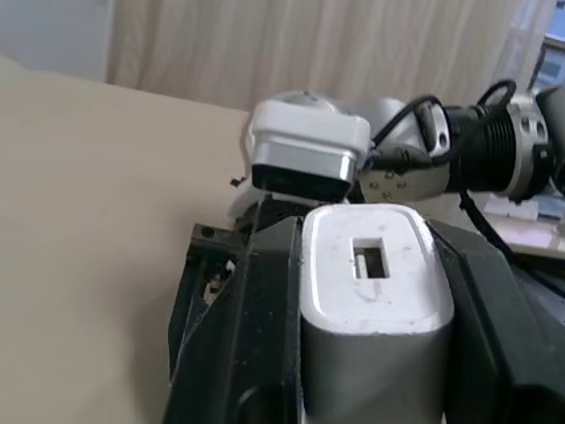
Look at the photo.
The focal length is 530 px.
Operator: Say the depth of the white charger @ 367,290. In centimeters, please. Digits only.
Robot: 7.8
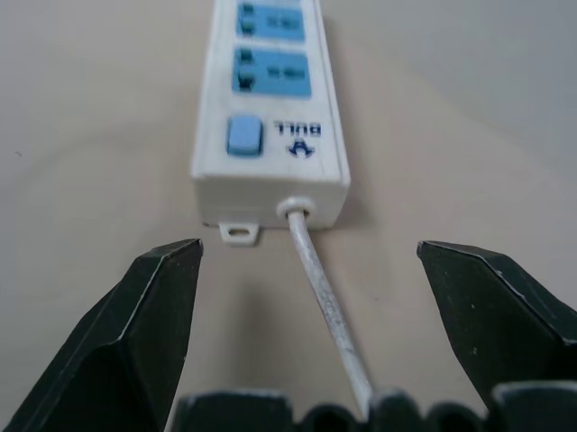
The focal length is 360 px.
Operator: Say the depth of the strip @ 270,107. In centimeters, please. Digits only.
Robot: 14.5
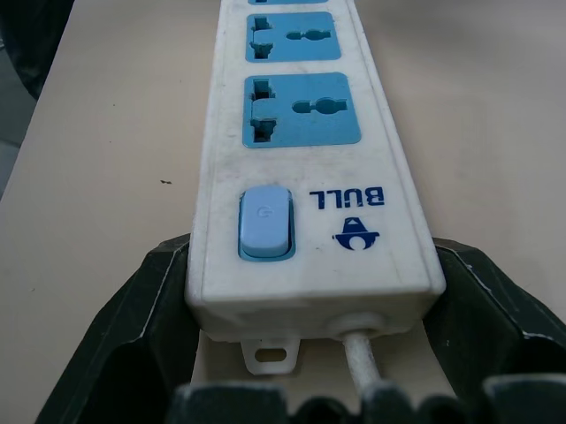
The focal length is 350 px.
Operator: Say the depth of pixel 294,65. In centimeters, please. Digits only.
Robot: 10.9
